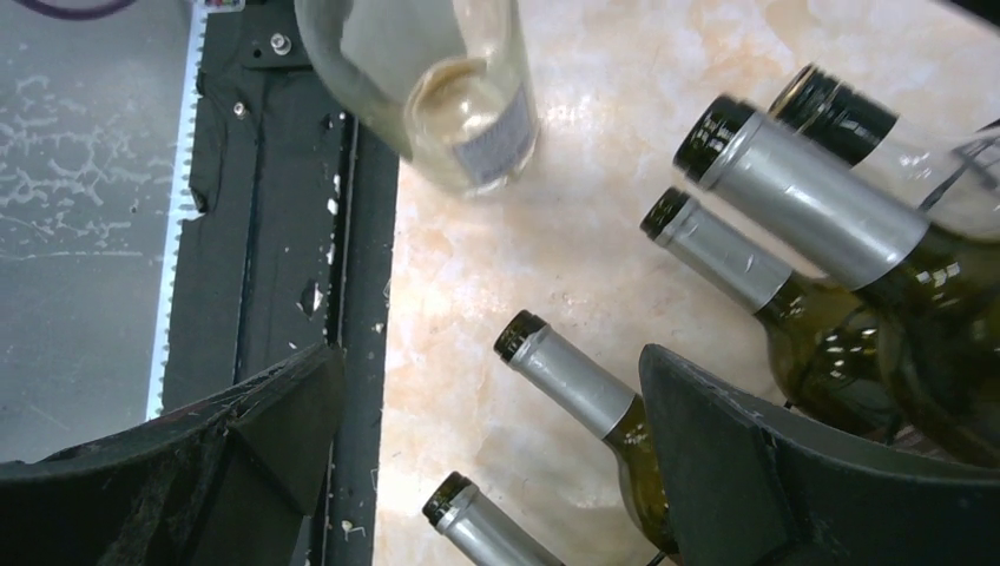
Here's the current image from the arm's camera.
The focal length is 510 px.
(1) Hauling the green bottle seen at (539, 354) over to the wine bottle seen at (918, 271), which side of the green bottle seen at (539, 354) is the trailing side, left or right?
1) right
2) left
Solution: 2
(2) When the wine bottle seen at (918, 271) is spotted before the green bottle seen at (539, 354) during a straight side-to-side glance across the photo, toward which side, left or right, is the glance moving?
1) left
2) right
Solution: 1
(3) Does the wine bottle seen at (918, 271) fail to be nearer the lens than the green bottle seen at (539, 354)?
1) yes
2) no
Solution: 2
